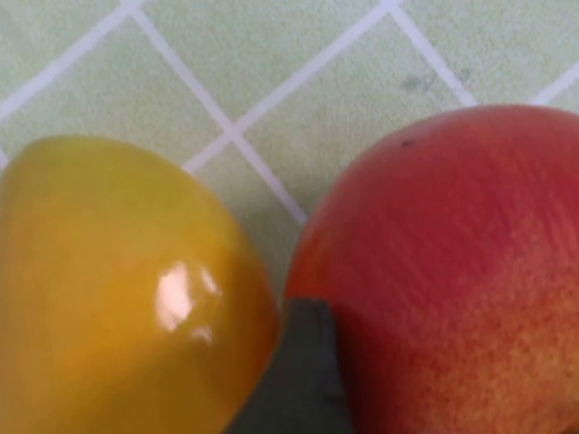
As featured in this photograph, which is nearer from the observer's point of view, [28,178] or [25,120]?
[28,178]

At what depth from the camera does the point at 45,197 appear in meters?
0.14

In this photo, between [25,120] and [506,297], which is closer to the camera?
[506,297]

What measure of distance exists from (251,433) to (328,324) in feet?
0.10

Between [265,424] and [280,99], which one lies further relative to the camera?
[280,99]

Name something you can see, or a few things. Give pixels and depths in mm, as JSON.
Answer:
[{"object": "banana", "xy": [110, 314], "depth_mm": 136}]

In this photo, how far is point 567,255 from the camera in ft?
0.32

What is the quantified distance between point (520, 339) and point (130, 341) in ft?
0.23

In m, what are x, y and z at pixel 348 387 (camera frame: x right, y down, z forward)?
(0.008, 0.024, 0.105)

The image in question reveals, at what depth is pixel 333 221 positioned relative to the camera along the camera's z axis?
0.383 feet

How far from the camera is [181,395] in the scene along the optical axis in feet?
0.45

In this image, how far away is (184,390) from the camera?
0.14m

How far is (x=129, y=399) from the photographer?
135 mm

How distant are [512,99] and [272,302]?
73 millimetres

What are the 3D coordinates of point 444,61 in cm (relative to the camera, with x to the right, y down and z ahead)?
(3.6, -3.6, 17.7)

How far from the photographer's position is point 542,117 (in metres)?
0.12

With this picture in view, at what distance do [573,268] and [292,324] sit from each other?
0.121ft

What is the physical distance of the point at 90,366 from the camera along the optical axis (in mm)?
135
